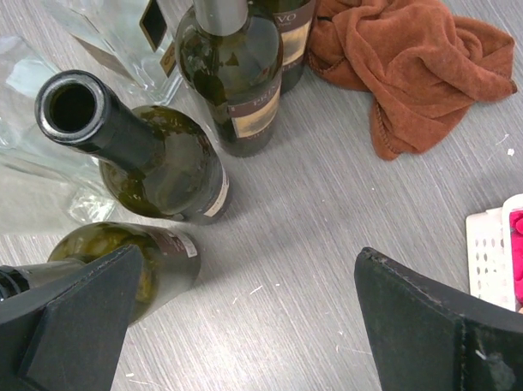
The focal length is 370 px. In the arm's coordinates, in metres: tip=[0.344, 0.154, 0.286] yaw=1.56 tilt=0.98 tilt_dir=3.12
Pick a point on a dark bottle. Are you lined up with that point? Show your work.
Dark bottle: at (161, 168)
Where the gripper would land if lowered straight down: (245, 252)
Offset right in the picture ≈ -0.049 m
Offset up in the picture ≈ 0.049 m
Picture right, in the arm's axes = (cos(yaw), sin(yaw)) = (cos(1.56), sin(1.56)) = (0.011, 1.000)
Picture up, in the arm's axes = (-sin(yaw), cos(yaw)) = (-1.000, 0.011)
Move = offset right × picture right + offset up × picture up = -0.049 × (0.011, 1.000) + 0.049 × (-1.000, 0.011) = (-0.050, -0.048) m
Target = tip + move = (0.344, 0.154) + (-0.050, -0.048) = (0.294, 0.106) m
Length of the move = √((-0.050)² + (-0.048)²) = 0.069 m
Lined up (within 0.02 m)? 0.069 ≥ 0.02, so no
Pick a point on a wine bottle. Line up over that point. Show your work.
Wine bottle: at (230, 49)
Where the gripper would land if lowered straight down: (245, 252)
Offset right in the picture ≈ -0.008 m
Offset up in the picture ≈ 0.124 m
Picture right, in the arm's axes = (cos(yaw), sin(yaw)) = (cos(1.56), sin(1.56)) = (0.011, 1.000)
Picture up, in the arm's axes = (-sin(yaw), cos(yaw)) = (-1.000, 0.011)
Move = offset right × picture right + offset up × picture up = -0.008 × (0.011, 1.000) + 0.124 × (-1.000, 0.011) = (-0.124, -0.007) m
Target = tip + move = (0.344, 0.154) + (-0.124, -0.007) = (0.220, 0.147) m
Length of the move = √((-0.124)² + (-0.007)²) = 0.124 m
Already lined up (within 0.02 m)? 0.124 ≥ 0.02, so no
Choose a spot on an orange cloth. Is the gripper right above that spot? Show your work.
Orange cloth: at (393, 49)
Where the gripper would land if lowered straight down: (245, 252)
Offset right in the picture ≈ 0.155 m
Offset up in the picture ≈ 0.210 m
Picture right, in the arm's axes = (cos(yaw), sin(yaw)) = (cos(1.56), sin(1.56)) = (0.011, 1.000)
Picture up, in the arm's axes = (-sin(yaw), cos(yaw)) = (-1.000, 0.011)
Move = offset right × picture right + offset up × picture up = 0.155 × (0.011, 1.000) + 0.210 × (-1.000, 0.011) = (-0.208, 0.157) m
Target = tip + move = (0.344, 0.154) + (-0.208, 0.157) = (0.136, 0.311) m
Length of the move = √((-0.208)² + 0.157²) = 0.261 m
Lined up (within 0.02 m)? 0.261 ≥ 0.02, so no
